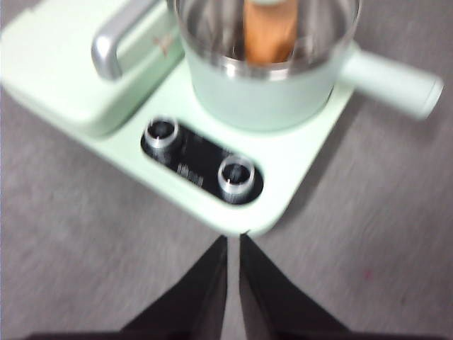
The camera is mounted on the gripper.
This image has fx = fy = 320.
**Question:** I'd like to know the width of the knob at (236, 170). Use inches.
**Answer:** 1.3

